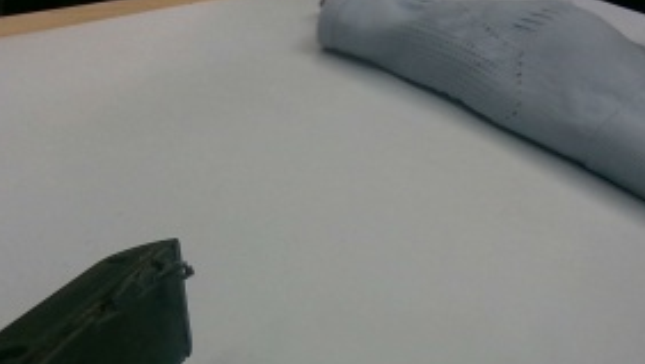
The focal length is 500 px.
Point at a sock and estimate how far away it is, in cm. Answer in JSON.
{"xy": [531, 60], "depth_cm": 29.9}
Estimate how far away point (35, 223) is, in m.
0.21
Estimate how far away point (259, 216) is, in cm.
23.2
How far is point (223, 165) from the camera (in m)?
0.26
